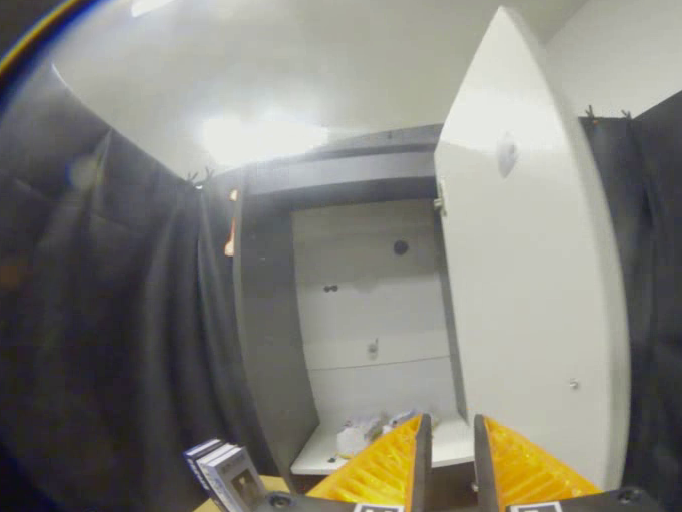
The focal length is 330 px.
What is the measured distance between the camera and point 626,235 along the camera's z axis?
710 millimetres

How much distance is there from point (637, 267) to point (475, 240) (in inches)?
30.79

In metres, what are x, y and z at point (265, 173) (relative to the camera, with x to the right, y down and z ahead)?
(-0.148, -0.171, 0.585)

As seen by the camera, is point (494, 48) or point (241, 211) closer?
point (494, 48)

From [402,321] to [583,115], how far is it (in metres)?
1.07

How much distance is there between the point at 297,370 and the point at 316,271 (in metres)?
0.27

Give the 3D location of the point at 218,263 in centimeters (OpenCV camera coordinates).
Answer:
(-44.2, 1.7, 111.6)

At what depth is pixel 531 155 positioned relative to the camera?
19.2 cm

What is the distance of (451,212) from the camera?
465 mm

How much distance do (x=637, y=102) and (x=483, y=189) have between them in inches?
45.55

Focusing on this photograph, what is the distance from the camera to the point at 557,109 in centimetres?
14.8

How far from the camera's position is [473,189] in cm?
34.1

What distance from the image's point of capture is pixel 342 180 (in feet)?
1.89

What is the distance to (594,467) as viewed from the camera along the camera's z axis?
11.5 centimetres

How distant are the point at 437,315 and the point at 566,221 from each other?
24.26 inches

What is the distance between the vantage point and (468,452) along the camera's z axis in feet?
1.43

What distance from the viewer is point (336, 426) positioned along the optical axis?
2.244ft

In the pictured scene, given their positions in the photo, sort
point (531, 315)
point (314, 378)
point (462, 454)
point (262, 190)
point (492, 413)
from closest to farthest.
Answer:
point (531, 315) → point (492, 413) → point (462, 454) → point (262, 190) → point (314, 378)

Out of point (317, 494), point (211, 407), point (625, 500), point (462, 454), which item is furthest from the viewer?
point (211, 407)

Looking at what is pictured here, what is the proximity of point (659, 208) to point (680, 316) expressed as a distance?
0.40 metres

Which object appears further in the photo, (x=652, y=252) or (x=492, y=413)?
(x=652, y=252)

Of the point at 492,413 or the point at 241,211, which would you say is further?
the point at 241,211

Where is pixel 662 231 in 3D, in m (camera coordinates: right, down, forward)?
(0.942, -0.121, 0.636)
